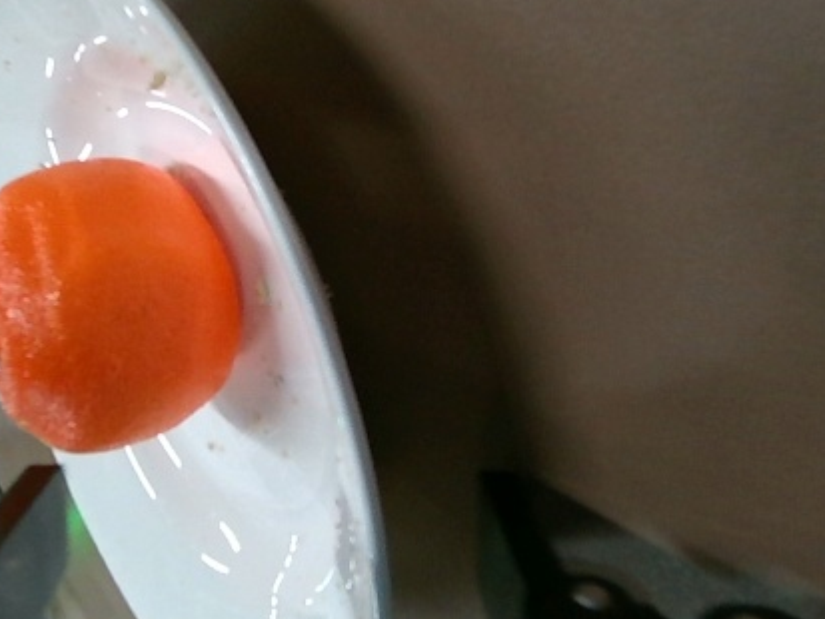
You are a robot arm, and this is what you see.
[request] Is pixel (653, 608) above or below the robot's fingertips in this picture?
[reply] below
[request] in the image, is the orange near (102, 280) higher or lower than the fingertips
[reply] higher
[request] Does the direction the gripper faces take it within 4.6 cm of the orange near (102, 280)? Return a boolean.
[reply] false
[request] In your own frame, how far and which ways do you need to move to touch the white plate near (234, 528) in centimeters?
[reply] 1.5 cm to the left; 3.6 cm down; 5.1 cm forward
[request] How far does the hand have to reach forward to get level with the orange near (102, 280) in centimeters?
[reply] 0.5 cm
